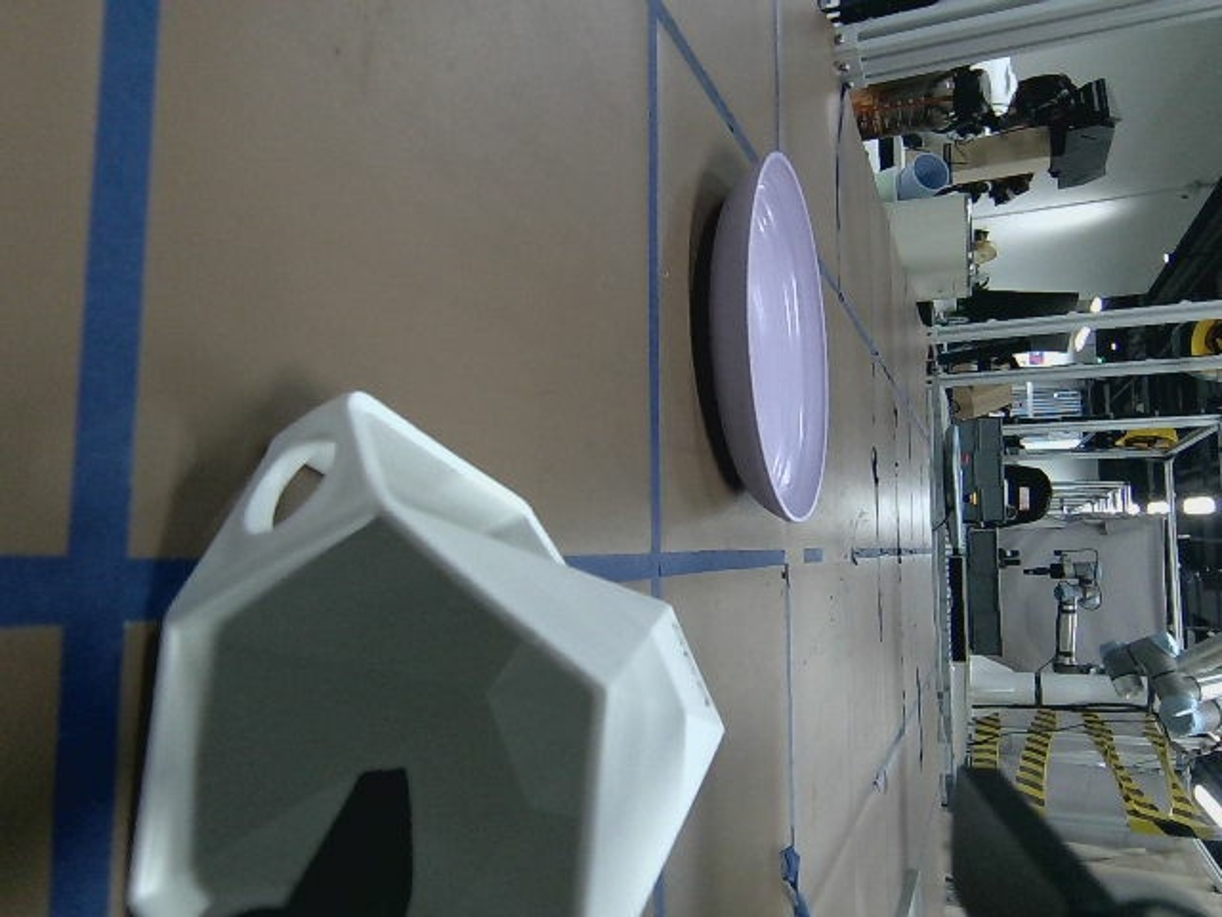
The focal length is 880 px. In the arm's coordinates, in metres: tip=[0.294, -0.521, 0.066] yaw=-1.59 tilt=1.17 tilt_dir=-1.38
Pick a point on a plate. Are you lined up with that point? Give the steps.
Plate: at (766, 306)
Where the gripper would land if it went straight down: (684, 778)
Offset right in the picture ≈ 0.343 m
Offset up in the picture ≈ 0.179 m
Picture right, in the arm's axes = (cos(yaw), sin(yaw)) = (cos(-1.59), sin(-1.59)) = (-0.019, -1.000)
Picture up, in the arm's axes = (-sin(yaw), cos(yaw)) = (1.000, -0.019)
Move = offset right · picture right + offset up · picture up = 0.343 · (-0.019, -1.000) + 0.179 · (1.000, -0.019) = (0.172, -0.346) m
Goal = tip + move = (0.294, -0.521) + (0.172, -0.346) = (0.466, -0.867) m
Length of the move = √(0.172² + (-0.346)²) = 0.386 m
Lined up (within 0.02 m)? 0.386 ≥ 0.02, so no
